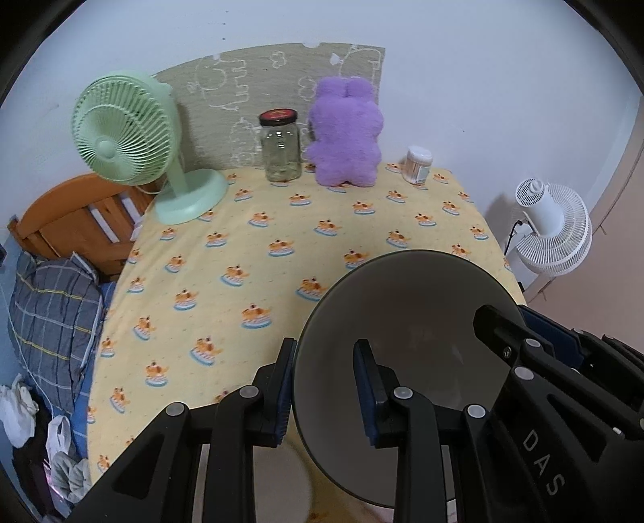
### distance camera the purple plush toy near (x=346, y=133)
37.7cm.

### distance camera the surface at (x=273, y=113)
37.2cm.

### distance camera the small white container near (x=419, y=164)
43.8cm.

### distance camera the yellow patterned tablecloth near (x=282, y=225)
39.7cm.

